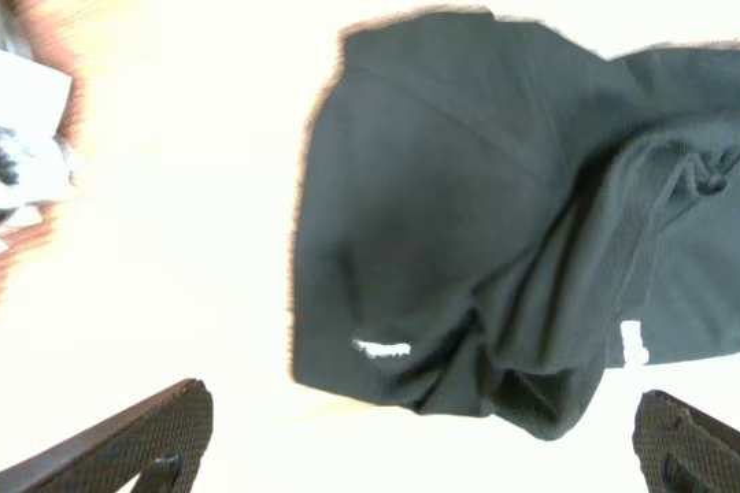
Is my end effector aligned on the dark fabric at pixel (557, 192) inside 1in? Nope
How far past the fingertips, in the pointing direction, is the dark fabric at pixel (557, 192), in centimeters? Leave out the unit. 16.0
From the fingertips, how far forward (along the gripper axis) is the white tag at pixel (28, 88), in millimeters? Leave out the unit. 190
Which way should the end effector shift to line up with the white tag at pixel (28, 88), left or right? left
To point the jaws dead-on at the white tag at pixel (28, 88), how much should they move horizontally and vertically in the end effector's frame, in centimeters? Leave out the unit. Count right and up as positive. (-22.3, 4.4)
